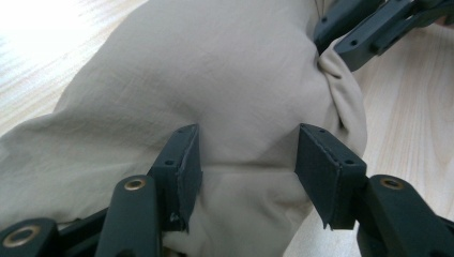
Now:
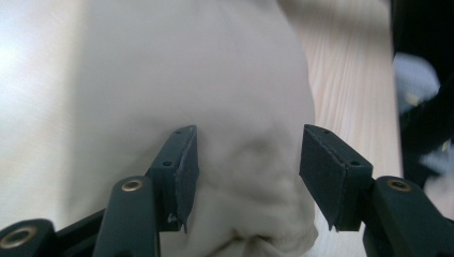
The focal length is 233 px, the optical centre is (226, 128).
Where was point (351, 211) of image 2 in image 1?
on the gripper
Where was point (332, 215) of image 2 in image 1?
on the gripper
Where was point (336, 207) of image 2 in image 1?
on the gripper
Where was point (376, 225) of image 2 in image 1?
on the gripper
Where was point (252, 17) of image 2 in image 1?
out of view
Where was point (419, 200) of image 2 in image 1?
on the gripper
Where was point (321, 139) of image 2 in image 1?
on the gripper
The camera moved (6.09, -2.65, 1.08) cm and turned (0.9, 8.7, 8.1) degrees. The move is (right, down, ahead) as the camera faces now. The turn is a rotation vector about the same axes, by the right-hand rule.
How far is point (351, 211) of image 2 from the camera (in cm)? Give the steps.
Same point in image 1: it moves with the camera, so can't triangulate
Depth ≈ 6.9 cm
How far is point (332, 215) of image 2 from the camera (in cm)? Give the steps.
Same point in image 1: it moves with the camera, so can't triangulate
Depth ≈ 7.3 cm
